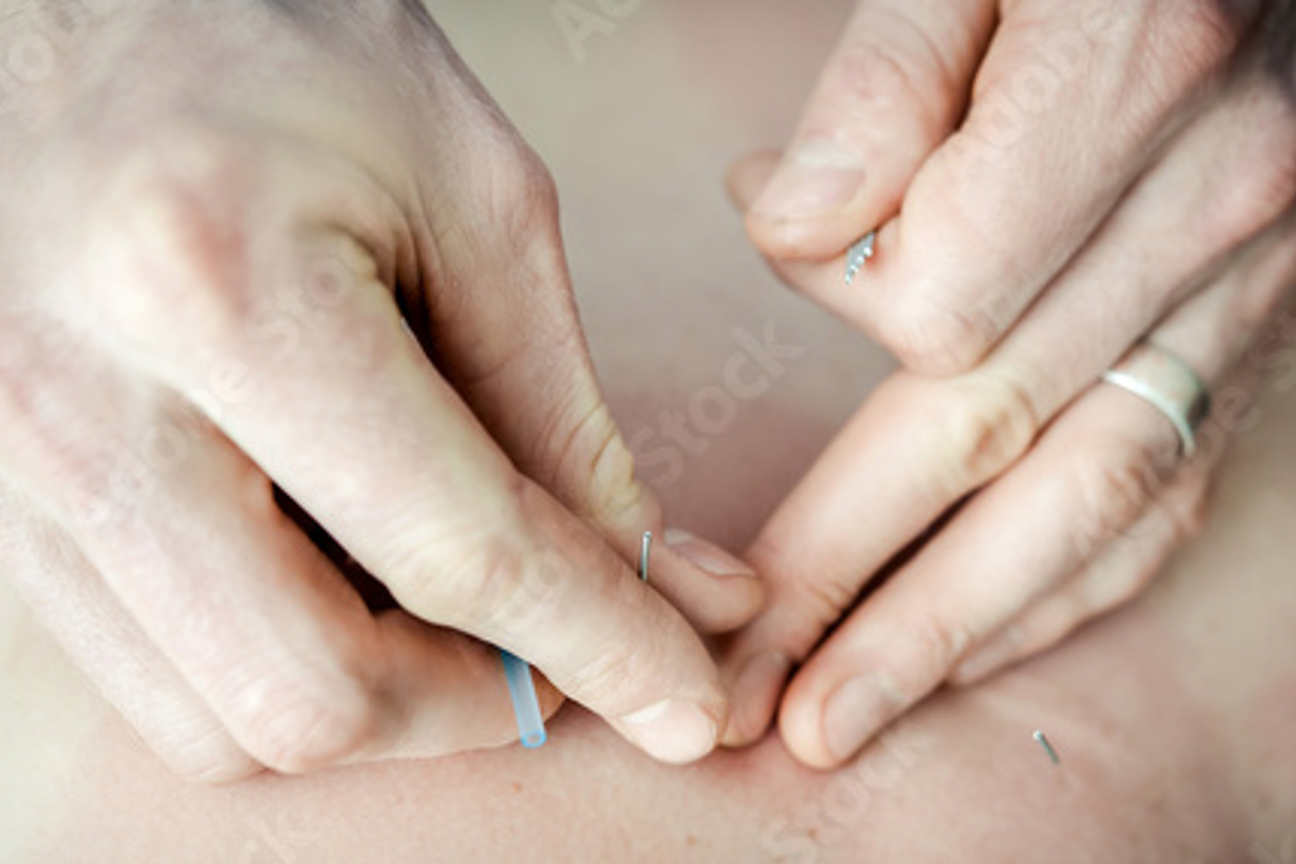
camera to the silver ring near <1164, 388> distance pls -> 264 mm
